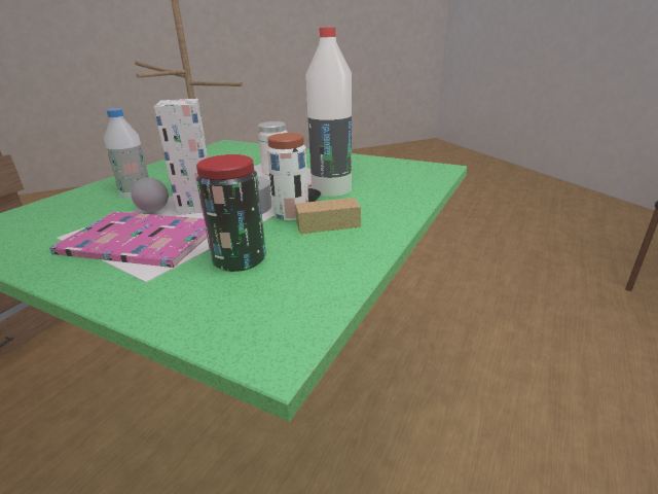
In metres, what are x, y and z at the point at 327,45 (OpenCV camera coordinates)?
(-0.003, -0.367, 0.741)

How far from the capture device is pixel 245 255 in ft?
1.898

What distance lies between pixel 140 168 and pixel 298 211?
15.99 inches

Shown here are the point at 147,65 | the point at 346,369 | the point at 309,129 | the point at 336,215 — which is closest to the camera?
the point at 336,215

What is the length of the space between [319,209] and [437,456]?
96.7 centimetres

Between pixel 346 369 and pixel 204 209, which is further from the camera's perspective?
pixel 346 369

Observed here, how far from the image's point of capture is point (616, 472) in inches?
46.73

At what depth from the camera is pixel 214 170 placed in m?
0.520

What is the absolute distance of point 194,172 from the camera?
0.751m

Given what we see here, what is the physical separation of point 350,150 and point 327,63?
0.171m

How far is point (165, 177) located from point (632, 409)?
165.6 centimetres

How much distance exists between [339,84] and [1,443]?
1.558 m

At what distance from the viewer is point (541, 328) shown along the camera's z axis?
1762mm

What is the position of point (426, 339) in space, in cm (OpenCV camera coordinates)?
(41.3, 39.1, 172.4)

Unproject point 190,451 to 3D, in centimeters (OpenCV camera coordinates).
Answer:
(-43.9, 64.7, 128.7)

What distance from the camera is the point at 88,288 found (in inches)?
22.16

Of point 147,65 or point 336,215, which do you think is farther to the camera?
point 147,65

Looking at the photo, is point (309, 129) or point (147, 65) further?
point (147, 65)

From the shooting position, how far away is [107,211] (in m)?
0.814

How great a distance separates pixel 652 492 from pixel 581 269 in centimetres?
127.7

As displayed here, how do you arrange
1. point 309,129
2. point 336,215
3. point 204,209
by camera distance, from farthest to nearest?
point 309,129, point 336,215, point 204,209

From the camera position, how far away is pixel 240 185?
533mm

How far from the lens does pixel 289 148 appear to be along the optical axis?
2.219 feet
